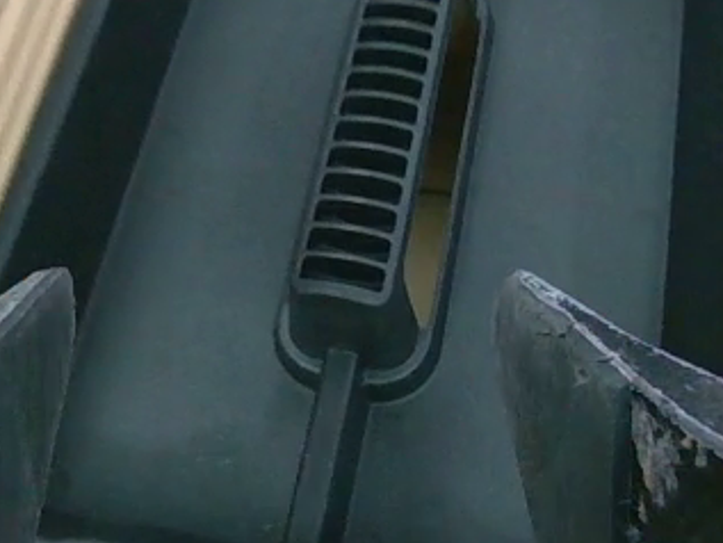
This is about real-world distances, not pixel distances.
Kindly provide the distance between point (719, 69) and point (607, 192). 4.8cm or so.
Give me the depth of point (676, 400). 9.6cm from the camera.
Please identify which of point (78, 338) and point (368, 195) is nearest the camera. Looks like point (368, 195).
Taking 36cm as the threshold, is point (413, 288) beyond it from the camera? True or false? false
